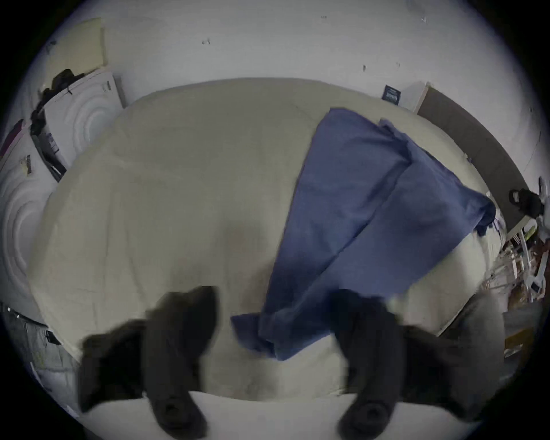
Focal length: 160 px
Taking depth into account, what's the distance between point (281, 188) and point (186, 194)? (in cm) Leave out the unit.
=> 11.7
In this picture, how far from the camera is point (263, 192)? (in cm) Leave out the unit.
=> 18.7
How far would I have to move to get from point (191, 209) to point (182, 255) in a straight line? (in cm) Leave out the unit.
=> 5.4
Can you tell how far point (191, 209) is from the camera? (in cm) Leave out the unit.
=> 16.8
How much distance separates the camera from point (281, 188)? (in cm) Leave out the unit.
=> 19.2
